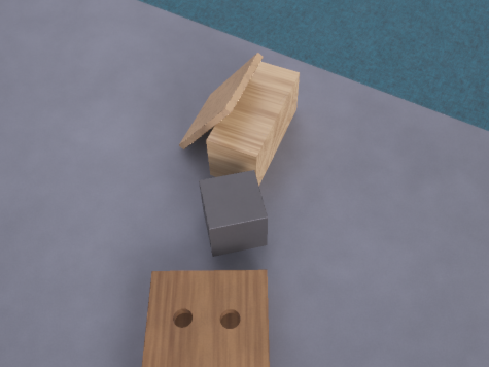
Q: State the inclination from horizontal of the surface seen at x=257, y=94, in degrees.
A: 0
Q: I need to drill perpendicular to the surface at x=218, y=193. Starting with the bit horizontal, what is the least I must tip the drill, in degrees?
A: 90
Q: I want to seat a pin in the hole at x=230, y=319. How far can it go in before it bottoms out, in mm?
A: 7
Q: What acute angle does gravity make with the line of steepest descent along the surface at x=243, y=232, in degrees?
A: 0
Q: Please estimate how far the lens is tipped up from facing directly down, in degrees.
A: 34
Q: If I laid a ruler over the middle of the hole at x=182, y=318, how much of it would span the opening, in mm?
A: 12
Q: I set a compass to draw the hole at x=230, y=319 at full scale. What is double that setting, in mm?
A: 13
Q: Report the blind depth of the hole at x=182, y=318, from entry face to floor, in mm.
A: 8
